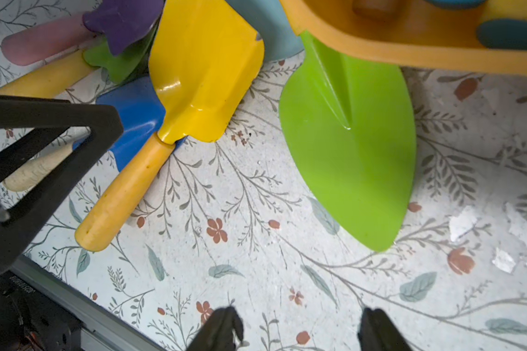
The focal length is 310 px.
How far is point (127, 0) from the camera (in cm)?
21.8
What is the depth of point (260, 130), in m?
0.20
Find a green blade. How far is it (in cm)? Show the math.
Pixel: (347, 109)
Edge pixels: (281, 121), (415, 165)
Size in pixels = sqrt((415 - 281)^2 + (165 - 121)^2) = 141 px
True size ≈ 7.7 cm
Distance = focal length * true size / size in pixels = 310 * 7.7 / 141 = 16.9 cm
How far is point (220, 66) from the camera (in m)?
0.18
